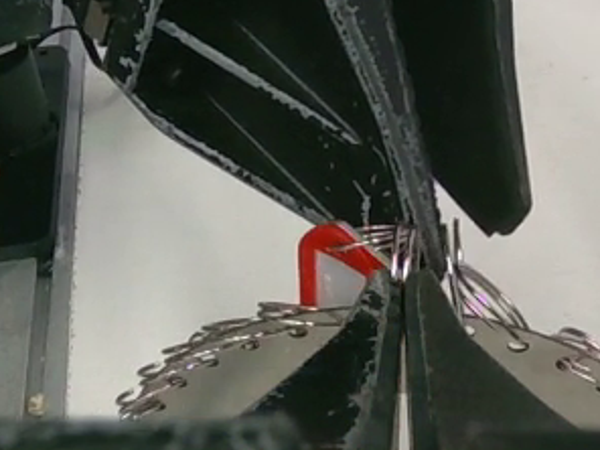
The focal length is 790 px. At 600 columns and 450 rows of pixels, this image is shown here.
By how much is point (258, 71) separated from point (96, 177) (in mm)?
342

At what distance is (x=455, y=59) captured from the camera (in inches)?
7.27

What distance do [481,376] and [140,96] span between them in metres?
0.110

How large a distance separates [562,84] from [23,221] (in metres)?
0.363

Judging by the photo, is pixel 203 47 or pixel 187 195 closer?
pixel 203 47

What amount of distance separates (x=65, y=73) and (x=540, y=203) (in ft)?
1.074

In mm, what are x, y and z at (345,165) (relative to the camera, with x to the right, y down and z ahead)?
(10, -13, 167)

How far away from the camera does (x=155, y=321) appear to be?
40.7 cm

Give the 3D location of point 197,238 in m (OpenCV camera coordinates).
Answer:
(-0.055, 0.007, 0.448)

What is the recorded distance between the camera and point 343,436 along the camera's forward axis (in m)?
0.075

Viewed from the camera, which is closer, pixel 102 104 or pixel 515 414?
pixel 515 414

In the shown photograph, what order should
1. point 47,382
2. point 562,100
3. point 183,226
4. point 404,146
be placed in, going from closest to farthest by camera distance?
point 404,146, point 47,382, point 183,226, point 562,100

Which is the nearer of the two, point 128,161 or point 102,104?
point 128,161

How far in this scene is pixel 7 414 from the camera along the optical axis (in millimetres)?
378

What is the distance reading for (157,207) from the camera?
0.467 m

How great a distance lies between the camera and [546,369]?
15.8 centimetres

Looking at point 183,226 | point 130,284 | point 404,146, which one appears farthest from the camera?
point 183,226

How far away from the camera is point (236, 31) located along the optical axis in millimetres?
166

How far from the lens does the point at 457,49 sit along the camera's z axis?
183 mm

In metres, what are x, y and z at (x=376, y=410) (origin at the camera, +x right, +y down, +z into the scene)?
(0.008, 0.020, 0.084)

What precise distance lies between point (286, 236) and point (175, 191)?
7.6 cm

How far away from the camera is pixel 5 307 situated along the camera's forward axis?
0.423 meters

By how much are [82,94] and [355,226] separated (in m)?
0.419
